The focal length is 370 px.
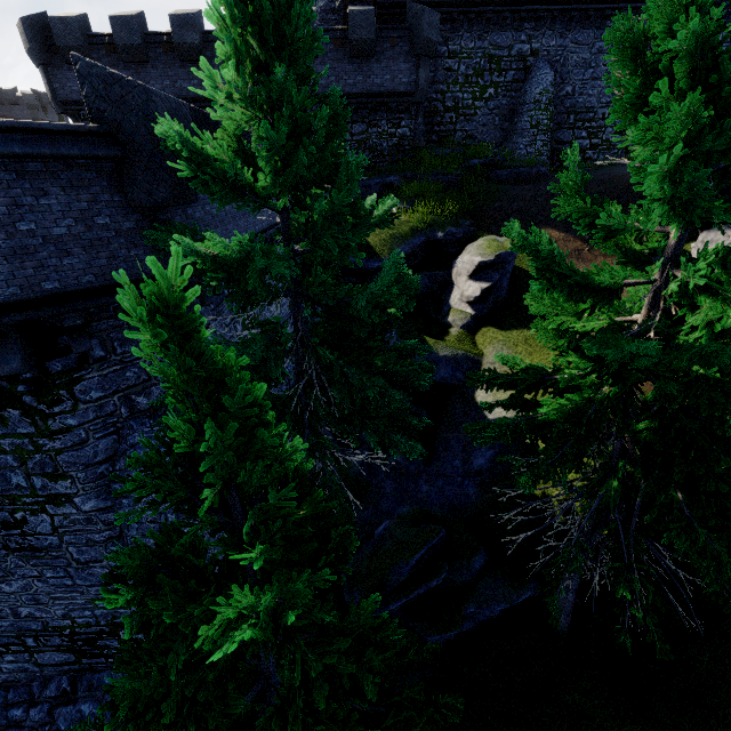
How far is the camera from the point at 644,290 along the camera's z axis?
6883 mm

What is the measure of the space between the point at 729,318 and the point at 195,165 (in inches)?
282

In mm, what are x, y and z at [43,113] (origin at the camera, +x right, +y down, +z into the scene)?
(-48630, -38092, 55281)

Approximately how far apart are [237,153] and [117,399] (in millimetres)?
5811

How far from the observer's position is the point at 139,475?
10.5 ft

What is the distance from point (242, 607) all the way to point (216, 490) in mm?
936

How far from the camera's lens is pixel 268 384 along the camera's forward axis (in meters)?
6.67

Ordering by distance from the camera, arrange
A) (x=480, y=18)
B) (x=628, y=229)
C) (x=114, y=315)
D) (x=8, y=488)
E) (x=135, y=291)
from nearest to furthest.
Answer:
(x=135, y=291) → (x=628, y=229) → (x=114, y=315) → (x=8, y=488) → (x=480, y=18)

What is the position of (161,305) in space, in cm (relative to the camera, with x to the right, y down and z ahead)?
(-154, -45, 277)

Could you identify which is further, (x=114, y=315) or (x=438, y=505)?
(x=438, y=505)

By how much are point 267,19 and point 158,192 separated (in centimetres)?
335

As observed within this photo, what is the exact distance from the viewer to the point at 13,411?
23.9ft

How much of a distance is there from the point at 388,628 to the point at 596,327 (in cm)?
556

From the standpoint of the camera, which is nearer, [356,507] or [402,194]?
[356,507]

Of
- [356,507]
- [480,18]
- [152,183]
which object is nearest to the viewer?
[152,183]

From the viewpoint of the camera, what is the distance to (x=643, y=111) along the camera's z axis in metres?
4.21

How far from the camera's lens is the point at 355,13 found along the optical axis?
60.3ft

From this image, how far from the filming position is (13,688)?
12109 mm

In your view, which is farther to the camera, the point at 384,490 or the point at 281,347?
the point at 384,490

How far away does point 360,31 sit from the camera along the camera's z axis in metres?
18.7

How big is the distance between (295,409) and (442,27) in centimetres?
2568

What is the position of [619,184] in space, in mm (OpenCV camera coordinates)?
(12059, -8591, 17344)

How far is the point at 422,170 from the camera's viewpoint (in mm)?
19469
